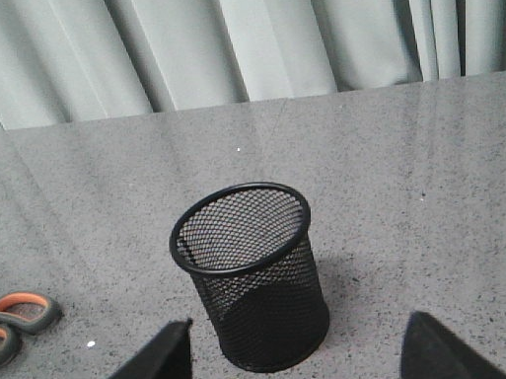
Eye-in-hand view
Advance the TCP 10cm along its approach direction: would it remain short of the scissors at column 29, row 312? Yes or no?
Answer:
yes
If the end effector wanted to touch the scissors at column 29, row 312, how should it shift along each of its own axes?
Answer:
left: 22.4cm, down: 14.5cm, forward: 26.2cm
